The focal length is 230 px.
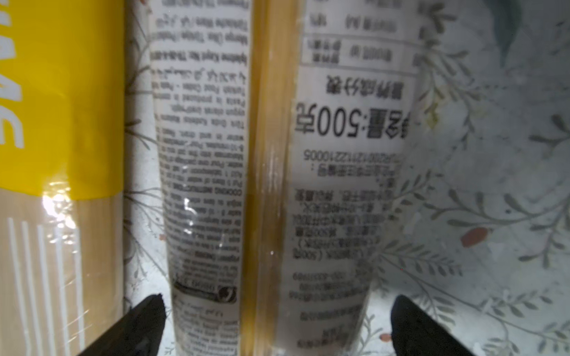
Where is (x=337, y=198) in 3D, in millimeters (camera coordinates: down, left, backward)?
(6, -16, -71)

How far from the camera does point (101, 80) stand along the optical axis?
0.076 meters

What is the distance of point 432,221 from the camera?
0.099 meters

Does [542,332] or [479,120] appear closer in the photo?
[479,120]

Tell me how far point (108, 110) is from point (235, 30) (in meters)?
0.055

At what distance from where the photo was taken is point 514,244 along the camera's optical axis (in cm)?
9.9

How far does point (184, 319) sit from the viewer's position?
0.083 metres

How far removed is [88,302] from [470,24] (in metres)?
0.177

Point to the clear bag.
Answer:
[266, 154]

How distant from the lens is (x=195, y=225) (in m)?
0.074

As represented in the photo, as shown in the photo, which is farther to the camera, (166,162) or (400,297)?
(400,297)

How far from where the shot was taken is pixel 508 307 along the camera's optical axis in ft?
0.350

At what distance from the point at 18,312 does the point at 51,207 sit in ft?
0.175

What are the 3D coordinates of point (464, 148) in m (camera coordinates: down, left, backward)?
(-0.011, -0.068, -0.090)

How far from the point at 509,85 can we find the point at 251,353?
0.130m

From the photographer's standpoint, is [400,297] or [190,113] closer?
[190,113]

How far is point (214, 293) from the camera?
7.8 centimetres

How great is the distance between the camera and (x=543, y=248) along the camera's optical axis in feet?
0.324
